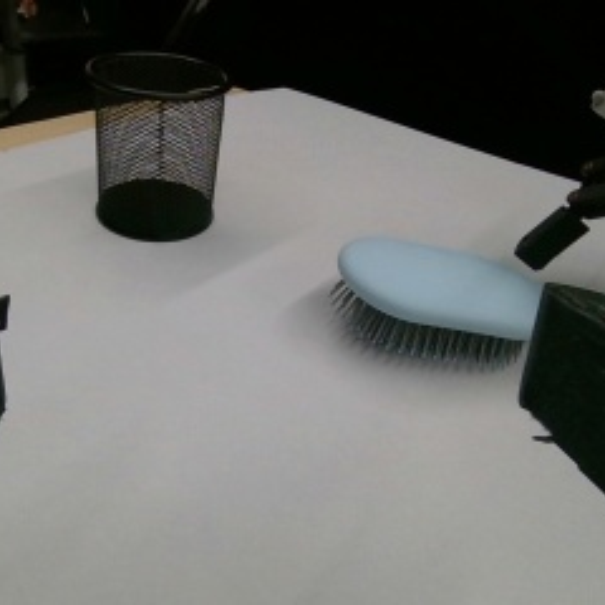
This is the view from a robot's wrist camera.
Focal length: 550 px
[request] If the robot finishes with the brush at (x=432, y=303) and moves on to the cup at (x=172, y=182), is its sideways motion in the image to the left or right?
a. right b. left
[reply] b
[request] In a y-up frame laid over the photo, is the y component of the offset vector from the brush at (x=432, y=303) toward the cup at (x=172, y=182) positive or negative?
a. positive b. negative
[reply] a
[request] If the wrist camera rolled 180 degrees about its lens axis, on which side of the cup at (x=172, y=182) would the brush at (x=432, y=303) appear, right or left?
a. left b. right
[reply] a
